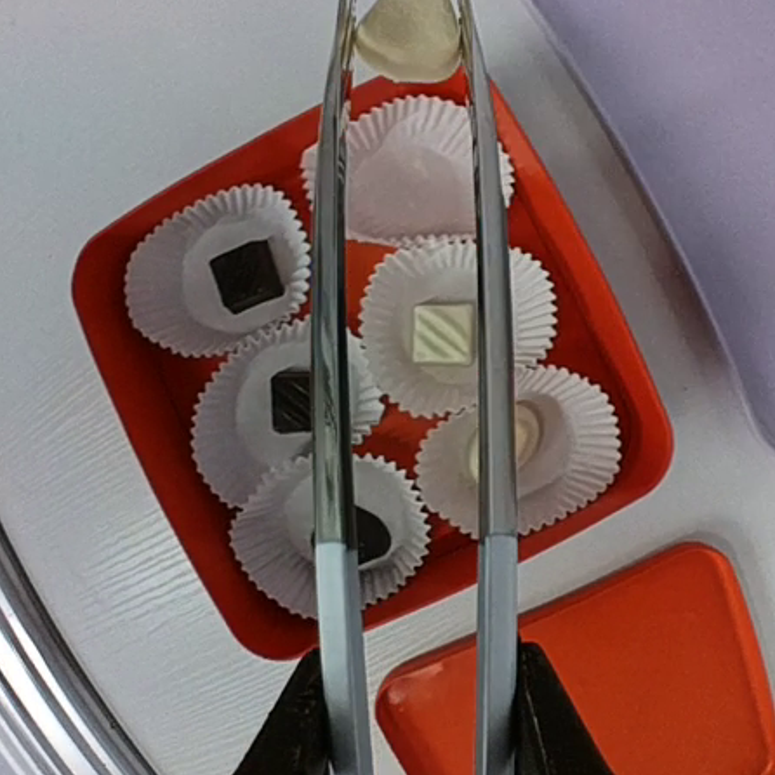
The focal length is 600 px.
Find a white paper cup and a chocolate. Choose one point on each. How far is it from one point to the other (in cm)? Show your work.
White paper cup: pixel (570, 468), depth: about 24.7 cm
Chocolate: pixel (247, 275), depth: about 24.5 cm
Offset in the image plane: about 16.0 cm
Depth offset = 24.7 - 24.5 = 0.2 cm
Straight-line distance = sqrt(offset in the image plane^2 + depth offset^2) = sqrt(16.0^2 + 0.2^2) = 16.0 cm
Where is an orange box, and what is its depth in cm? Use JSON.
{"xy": [153, 384], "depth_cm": 24.6}
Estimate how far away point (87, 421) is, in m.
0.27
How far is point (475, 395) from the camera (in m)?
0.24
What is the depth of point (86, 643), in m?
0.27
